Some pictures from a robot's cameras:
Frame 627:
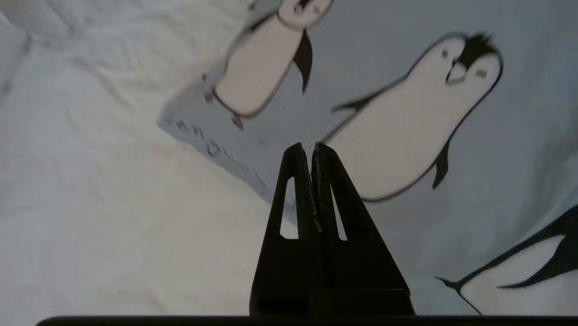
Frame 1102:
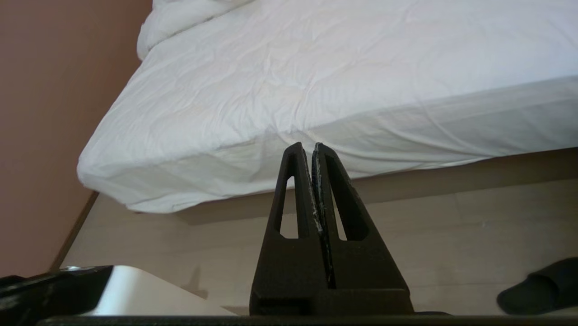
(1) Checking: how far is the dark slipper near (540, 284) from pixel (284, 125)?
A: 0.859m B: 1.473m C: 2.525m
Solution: A
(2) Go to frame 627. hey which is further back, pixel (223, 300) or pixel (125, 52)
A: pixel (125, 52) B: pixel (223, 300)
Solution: A
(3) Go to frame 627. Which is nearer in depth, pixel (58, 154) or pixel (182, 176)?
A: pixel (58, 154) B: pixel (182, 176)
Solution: B
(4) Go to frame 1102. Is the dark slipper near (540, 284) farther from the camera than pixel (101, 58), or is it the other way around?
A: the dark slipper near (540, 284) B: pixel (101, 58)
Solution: B
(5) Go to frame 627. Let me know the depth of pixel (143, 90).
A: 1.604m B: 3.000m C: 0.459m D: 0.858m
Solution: C
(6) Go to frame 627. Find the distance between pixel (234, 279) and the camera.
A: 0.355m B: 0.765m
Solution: A
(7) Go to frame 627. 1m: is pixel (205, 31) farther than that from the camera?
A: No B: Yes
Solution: A
